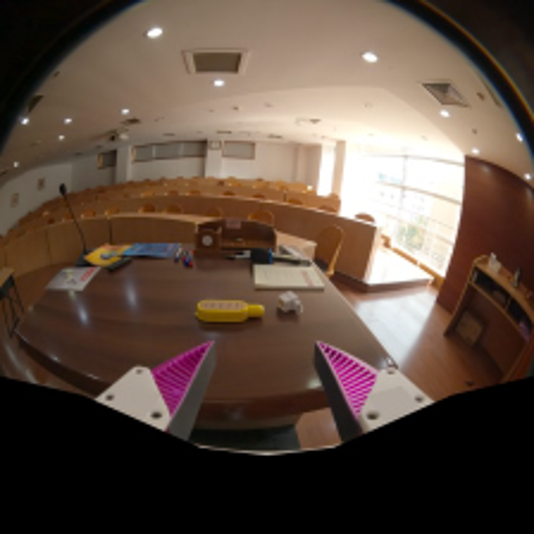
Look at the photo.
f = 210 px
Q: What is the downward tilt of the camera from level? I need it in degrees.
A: 24
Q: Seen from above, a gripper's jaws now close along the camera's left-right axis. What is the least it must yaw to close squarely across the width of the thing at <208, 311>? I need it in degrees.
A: 79
